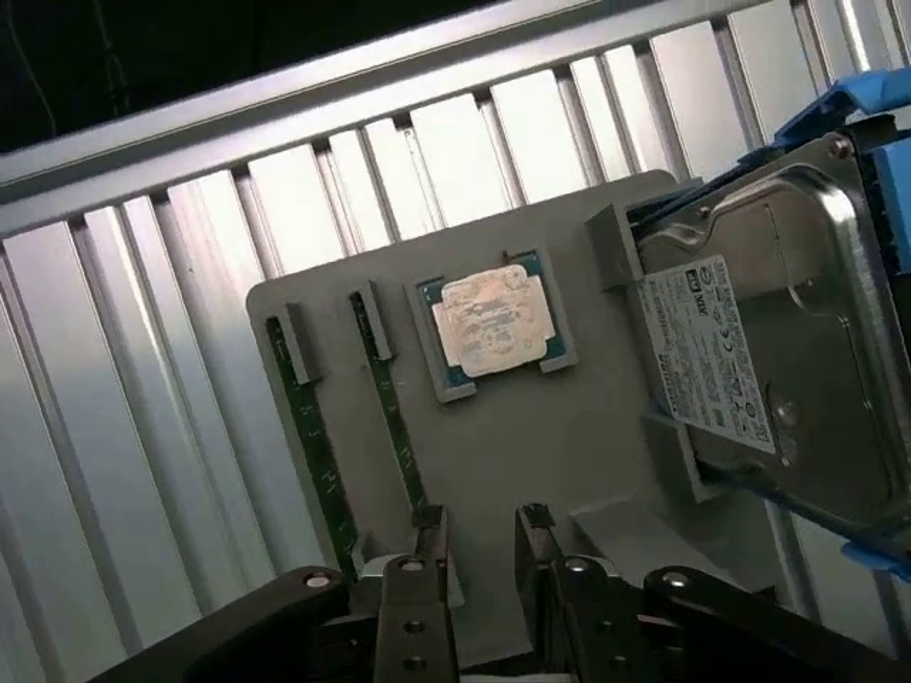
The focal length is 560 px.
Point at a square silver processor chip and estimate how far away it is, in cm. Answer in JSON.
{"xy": [494, 326], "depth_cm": 24.3}
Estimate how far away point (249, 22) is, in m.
1.039
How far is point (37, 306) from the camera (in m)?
0.259
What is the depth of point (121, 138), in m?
0.257
